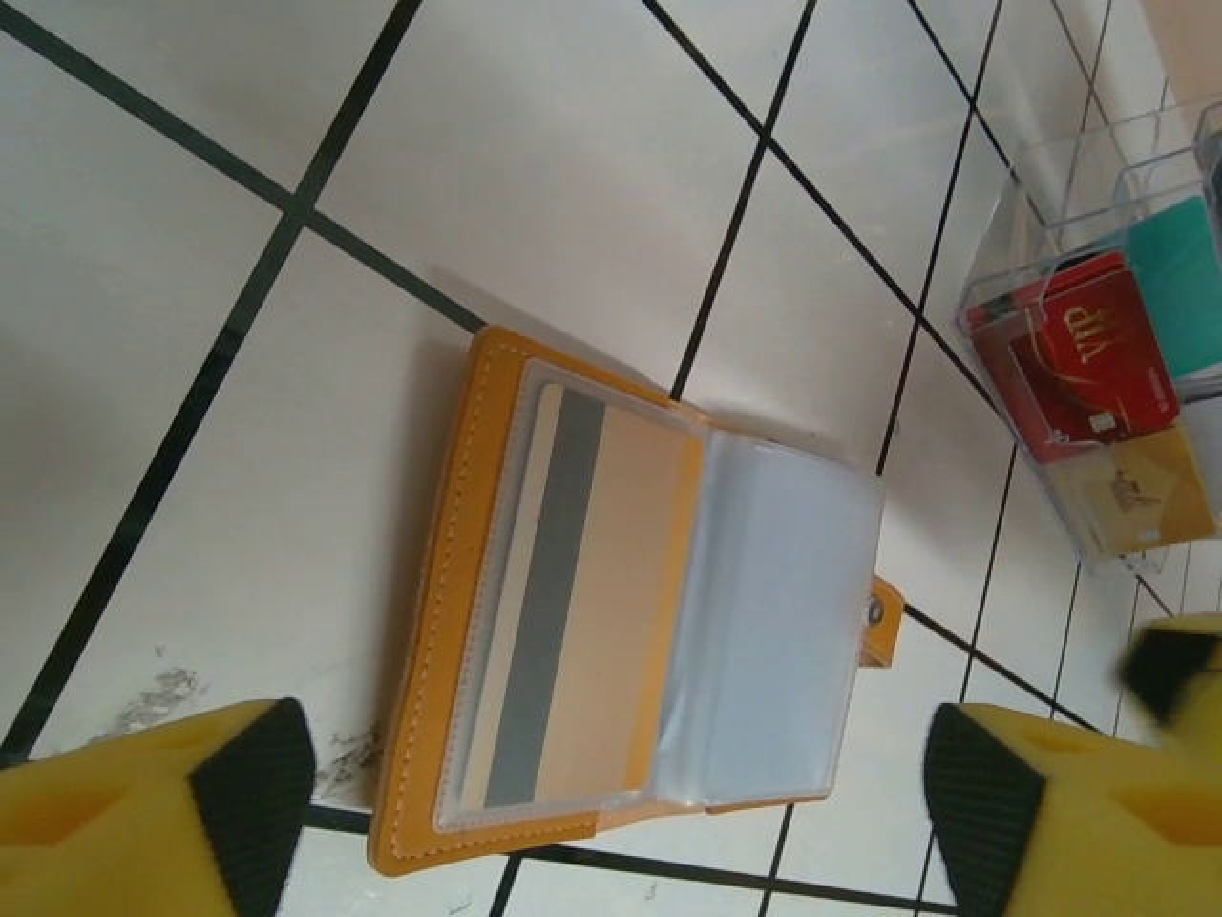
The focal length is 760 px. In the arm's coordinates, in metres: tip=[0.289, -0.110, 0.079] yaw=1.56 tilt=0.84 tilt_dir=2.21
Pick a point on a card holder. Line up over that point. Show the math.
Card holder: at (638, 629)
Where the gripper would land: (404, 652)
Offset right in the image: about 0.058 m
Offset up in the image: about -0.003 m
Image right, in the arm's axes = (cos(yaw), sin(yaw)) = (cos(1.56), sin(1.56)) = (0.011, 1.000)
Image up, in the arm's axes = (-sin(yaw), cos(yaw)) = (-1.000, 0.011)
Move = offset right * image right + offset up * image up = 0.058 * (0.011, 1.000) + (-0.003) * (-1.000, 0.011) = (0.004, 0.058) m
New position = tip + move = (0.289, -0.110) + (0.004, 0.058) = (0.293, -0.052) m
Distance to move = sqrt(0.004^2 + 0.058^2) = 0.058 m
Lined up before the move (within 0.02 m)? 0.058 >= 0.02, so no
